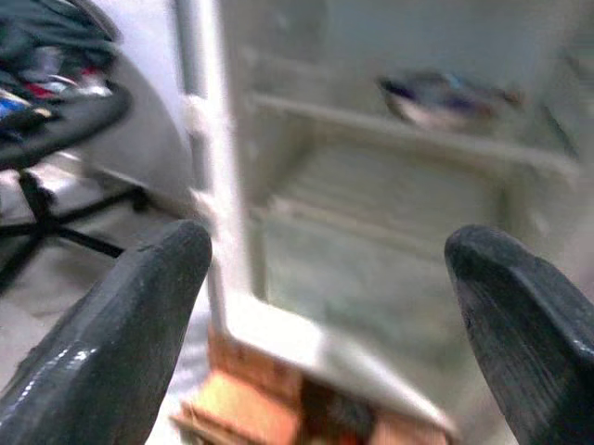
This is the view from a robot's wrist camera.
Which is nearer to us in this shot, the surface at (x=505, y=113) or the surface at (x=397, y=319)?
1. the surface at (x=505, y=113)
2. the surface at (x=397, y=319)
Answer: 1
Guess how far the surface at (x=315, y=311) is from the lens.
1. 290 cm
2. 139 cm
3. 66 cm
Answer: 3
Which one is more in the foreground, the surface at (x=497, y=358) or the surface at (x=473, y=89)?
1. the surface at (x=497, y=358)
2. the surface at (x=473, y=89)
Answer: 1
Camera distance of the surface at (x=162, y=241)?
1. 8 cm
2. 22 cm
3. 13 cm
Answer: 1
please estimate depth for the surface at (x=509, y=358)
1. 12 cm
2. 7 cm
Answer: 2
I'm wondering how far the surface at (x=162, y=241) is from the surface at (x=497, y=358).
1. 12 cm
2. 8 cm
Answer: 2
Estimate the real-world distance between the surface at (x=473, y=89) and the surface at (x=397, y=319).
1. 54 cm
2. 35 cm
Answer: 2
